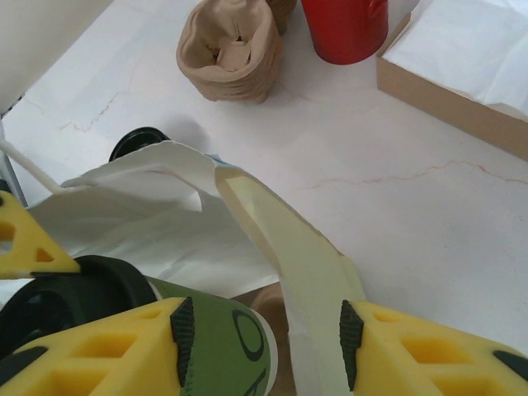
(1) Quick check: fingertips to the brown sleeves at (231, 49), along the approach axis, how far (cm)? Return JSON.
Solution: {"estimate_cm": 36.1}
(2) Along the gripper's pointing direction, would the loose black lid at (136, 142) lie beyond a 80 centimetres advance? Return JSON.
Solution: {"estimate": false}
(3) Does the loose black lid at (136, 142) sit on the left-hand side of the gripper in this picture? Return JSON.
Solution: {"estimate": true}
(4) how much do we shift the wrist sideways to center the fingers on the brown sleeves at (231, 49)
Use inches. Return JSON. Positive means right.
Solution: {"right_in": -1.7}
